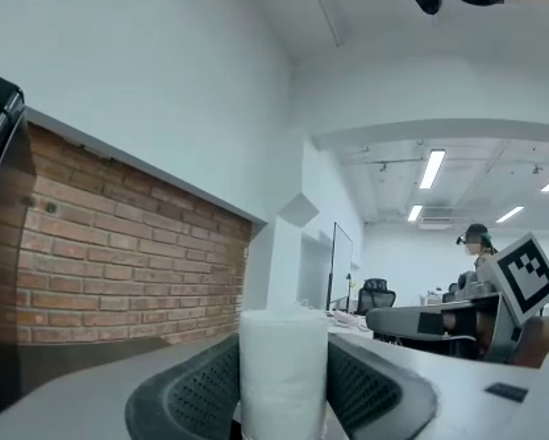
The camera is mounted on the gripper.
Q: So how far away from us is the surface at [358, 173] in this picture, in m? Just the number.
A: 3.47
Q: The surface at [324, 133] is less than 0.59 m from camera, true? Answer yes or no.
A: No
Q: From the camera, how far is the surface at [249, 228], in m? Just the number.
A: 1.36
